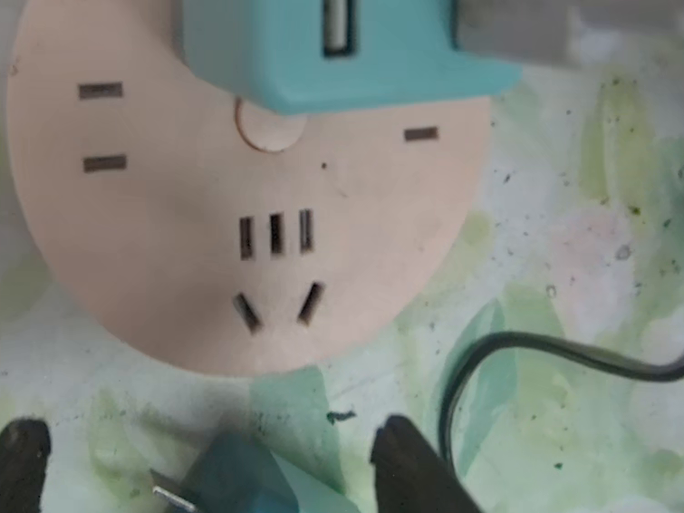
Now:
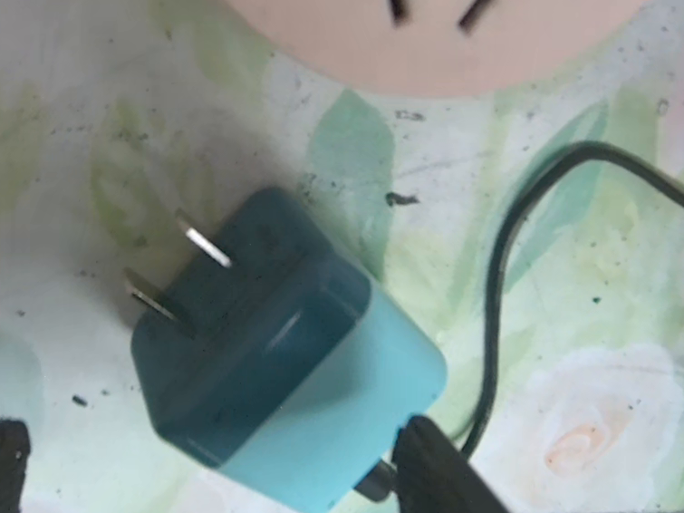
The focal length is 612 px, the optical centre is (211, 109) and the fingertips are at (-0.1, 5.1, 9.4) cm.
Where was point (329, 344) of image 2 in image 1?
out of view
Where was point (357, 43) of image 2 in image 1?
[229, 352]
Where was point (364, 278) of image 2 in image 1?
[293, 503]
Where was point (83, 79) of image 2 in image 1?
[73, 382]
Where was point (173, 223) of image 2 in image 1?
[148, 479]
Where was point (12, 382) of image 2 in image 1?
out of view
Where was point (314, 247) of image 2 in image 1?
[248, 486]
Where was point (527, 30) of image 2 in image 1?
[350, 309]
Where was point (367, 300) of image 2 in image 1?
out of view
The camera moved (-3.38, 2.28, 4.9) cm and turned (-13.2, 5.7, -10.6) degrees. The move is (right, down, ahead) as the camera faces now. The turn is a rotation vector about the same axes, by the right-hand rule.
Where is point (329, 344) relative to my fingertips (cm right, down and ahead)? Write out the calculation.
In image 1: out of view, so can't triangulate
Estimated depth ≈ 9.9 cm
Right of the camera ≈ 1.9 cm
Down from the camera ≈ 3.6 cm
From the fingertips = (right, down, depth) - fingertips = (1.9, 3.6, 9.9) - (-0.1, 5.1, 9.4) = (2.0, -1.5, 0.5) cm
Between the fingers? maybe
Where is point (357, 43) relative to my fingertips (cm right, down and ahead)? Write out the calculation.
In image 1: (229, 352)
Lens distortion: small
Without the rotation = (229, 352) rotated by (13.2, -5.7, 10.6) degrees = (139, 195)
Shift in x = 139 - 357 = -218 px
Pixels from centre = 139 - 211 = -72 px
Depth = (focal length × move right - pixels from centre × move ahead) / shift = (612 × (-3.38) - (-72) × 4.9) / (-218) = (-2068.56 - (-352.8)) / (-218) = -1715.76 / (-218) = 7.9 cm
Right of the camera = (x - centre x) × depth / focal length = (357 - 211) × 7.9 / 612 = 1.9 cm
Down from the camera = (y - centre y) × depth / focal length = (43 - 109) × 7.9 / 612 = -0.9 cm
From the fingertips = (right, down, depth) - fingertips = (1.9, -0.9, 7.9) - (-0.1, 5.1, 9.4) = (2.0, -6.0, -1.5) cm
Between the fingers? no
